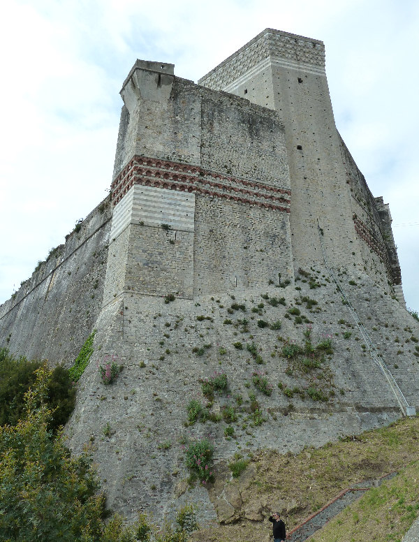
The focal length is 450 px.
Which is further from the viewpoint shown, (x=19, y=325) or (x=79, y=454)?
(x=19, y=325)

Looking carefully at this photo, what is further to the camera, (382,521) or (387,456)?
(387,456)

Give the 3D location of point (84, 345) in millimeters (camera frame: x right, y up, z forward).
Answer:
(-4182, -2495, 14969)

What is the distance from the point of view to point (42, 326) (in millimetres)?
22984

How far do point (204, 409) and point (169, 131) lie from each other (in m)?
10.6

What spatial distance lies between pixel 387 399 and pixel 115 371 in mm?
8560

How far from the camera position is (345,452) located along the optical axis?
1162cm

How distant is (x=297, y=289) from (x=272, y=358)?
11.9 feet

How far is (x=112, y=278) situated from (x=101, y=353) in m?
3.30

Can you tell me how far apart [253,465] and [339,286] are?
883 cm

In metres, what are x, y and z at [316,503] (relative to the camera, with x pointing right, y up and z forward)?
(2.41, -5.23, 10.04)

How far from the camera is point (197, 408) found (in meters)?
12.4

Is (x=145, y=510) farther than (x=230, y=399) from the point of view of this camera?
No

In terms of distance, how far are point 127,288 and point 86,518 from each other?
8240 millimetres

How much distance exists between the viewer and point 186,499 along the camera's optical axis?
10500mm

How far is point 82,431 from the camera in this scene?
11547 millimetres

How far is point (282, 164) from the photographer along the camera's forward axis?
19469mm

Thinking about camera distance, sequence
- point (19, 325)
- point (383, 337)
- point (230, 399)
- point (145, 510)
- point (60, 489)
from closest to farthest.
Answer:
point (60, 489)
point (145, 510)
point (230, 399)
point (383, 337)
point (19, 325)

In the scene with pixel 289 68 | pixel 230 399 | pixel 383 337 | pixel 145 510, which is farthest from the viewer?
pixel 289 68

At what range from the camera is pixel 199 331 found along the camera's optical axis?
47.7ft

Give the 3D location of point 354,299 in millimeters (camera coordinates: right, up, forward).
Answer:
(5633, -1127, 17344)

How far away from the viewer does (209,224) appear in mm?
16812

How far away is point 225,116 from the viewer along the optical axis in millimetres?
19188
